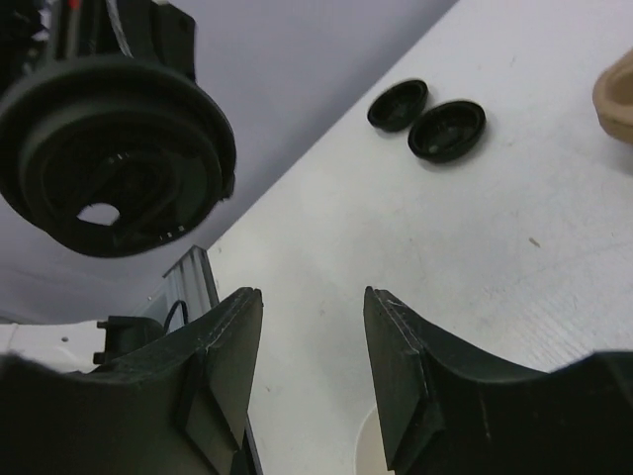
**Question:** Relative to the gripper in the camera image, which side does the brown pulp cup carrier occupy, right or left?
**Answer:** right

**Question:** Does moving the brown pulp cup carrier a short way to the left in the image take it farther from the glossy black round plastic lid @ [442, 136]?
**Answer:** no

**Question:** Does the glossy black round plastic lid fall short of being as far from the camera as the brown pulp cup carrier?
**Answer:** no

**Question:** Would you need to add to the glossy black round plastic lid's x-coordinate to reach the centre's x?
**Answer:** no

